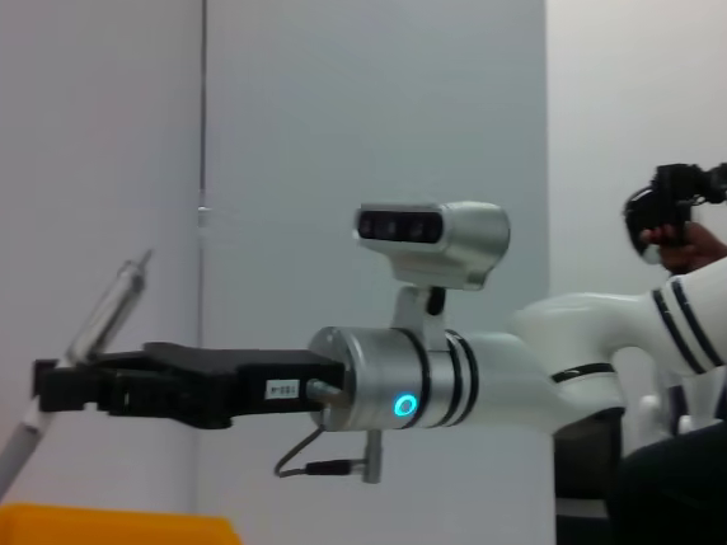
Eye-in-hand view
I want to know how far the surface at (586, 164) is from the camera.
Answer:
110.5 inches
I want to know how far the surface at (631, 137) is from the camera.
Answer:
109.4 inches
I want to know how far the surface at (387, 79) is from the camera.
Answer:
34.4 inches
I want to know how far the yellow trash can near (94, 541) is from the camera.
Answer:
22.6 inches
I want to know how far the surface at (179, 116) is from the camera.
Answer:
34.5 inches
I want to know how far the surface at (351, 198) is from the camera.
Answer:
34.4 inches
